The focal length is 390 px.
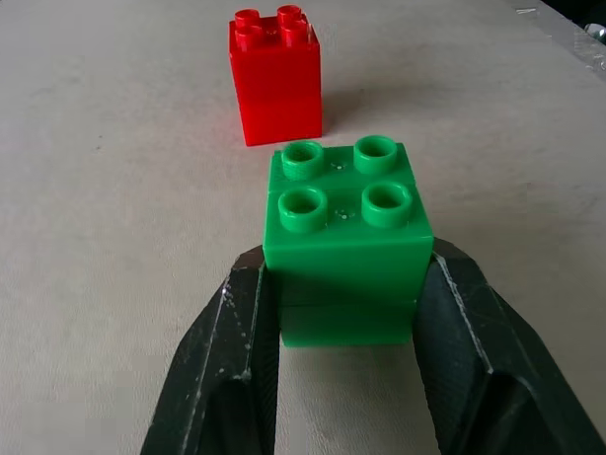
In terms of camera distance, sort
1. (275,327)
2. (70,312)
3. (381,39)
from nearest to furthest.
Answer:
1. (275,327)
2. (70,312)
3. (381,39)

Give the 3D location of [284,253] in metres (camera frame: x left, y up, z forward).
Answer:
(0.004, -0.005, 0.076)

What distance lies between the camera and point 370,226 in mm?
76

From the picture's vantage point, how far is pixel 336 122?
0.176 m

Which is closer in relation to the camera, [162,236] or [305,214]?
[305,214]

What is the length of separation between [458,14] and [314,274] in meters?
0.246

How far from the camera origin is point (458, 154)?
15.5 cm

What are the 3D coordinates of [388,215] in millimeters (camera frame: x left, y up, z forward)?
(-16, 2, 73)

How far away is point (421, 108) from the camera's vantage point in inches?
7.02

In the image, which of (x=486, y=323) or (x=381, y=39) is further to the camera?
(x=381, y=39)

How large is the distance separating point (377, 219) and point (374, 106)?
0.123 m

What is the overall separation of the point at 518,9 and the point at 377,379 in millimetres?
269

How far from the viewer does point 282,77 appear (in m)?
0.151

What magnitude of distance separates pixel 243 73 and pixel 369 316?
0.106 meters

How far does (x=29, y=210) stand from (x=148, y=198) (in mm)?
46

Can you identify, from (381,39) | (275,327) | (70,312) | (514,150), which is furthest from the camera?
(381,39)

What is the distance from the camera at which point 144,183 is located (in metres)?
0.155

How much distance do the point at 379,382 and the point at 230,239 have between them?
67 millimetres

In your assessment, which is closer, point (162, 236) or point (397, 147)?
point (397, 147)

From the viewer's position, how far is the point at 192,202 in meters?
0.145

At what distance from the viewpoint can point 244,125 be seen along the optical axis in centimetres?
16.3

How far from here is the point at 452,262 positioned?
74 mm

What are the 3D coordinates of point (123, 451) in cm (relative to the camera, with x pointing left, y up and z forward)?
(4.1, -5.1, 8.8)
